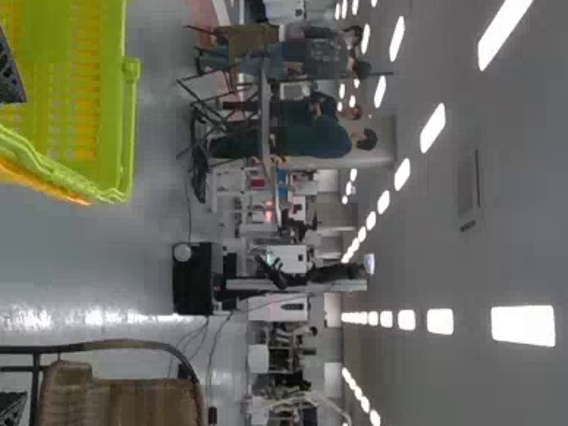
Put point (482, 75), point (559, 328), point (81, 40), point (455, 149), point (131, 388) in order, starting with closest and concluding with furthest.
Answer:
point (81, 40)
point (131, 388)
point (559, 328)
point (482, 75)
point (455, 149)

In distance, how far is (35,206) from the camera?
88.74 inches

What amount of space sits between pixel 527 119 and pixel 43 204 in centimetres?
352.0

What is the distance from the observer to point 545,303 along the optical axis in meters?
4.10

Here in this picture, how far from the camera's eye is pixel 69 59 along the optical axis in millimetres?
549

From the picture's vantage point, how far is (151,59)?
4.12 metres

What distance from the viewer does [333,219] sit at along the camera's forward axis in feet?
29.78

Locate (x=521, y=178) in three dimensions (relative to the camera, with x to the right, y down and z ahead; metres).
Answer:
(1.758, -0.251, 4.506)

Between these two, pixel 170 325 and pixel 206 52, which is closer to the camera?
pixel 170 325

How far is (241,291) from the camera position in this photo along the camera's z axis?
4714 mm

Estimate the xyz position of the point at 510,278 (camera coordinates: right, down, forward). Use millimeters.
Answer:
(1774, 524, 4728)

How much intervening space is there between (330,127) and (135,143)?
272.3 cm

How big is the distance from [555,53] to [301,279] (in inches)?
92.52

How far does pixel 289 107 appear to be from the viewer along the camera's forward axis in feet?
19.74

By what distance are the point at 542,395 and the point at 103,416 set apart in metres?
3.41

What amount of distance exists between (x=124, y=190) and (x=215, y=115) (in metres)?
5.34

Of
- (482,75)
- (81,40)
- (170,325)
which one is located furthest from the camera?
(482,75)

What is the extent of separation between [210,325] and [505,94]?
355.5cm

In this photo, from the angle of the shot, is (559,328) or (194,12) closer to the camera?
(559,328)

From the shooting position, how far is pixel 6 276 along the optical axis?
2.00m

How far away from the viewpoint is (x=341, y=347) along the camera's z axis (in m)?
8.83

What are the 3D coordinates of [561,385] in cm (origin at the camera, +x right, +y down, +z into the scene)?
(179.2, 112.8, 386.3)

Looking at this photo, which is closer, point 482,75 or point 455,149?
point 482,75
